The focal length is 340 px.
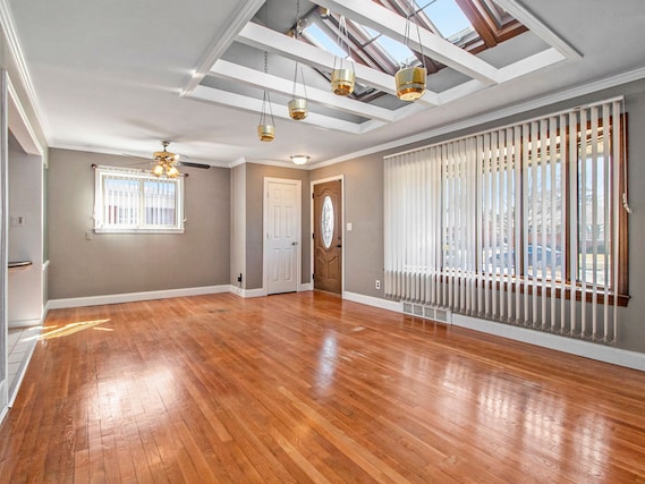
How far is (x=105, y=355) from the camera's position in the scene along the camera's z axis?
3455mm

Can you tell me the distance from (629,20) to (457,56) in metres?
1.14

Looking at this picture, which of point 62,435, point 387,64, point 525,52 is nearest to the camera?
point 62,435

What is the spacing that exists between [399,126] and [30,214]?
16.2ft

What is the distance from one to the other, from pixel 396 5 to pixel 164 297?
5.90 metres

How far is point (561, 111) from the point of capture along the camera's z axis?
11.3 ft

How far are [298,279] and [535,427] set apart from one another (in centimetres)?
543

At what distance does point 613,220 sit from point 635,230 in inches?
7.1

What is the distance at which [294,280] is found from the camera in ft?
23.6

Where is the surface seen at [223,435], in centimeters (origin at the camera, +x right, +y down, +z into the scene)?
(-60, 118, 207)

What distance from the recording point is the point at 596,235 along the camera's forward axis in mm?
3259

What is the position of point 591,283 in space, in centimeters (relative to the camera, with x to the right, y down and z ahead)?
(261, 41, 330)

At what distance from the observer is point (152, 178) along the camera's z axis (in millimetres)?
6287

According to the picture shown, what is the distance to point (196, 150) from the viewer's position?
5.96m

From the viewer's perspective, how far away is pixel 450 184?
4527mm

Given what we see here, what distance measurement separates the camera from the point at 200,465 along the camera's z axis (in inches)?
71.1

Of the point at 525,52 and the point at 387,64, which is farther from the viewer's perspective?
the point at 387,64

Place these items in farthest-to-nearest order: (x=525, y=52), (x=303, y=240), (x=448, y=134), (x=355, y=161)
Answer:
(x=303, y=240) → (x=355, y=161) → (x=448, y=134) → (x=525, y=52)

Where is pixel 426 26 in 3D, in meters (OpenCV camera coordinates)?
(0.98, -2.03, 3.19)

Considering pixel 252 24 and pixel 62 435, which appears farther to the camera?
pixel 252 24

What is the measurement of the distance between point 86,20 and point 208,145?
10.8ft

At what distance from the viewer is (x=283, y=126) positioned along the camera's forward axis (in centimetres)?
462

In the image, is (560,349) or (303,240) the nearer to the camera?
(560,349)
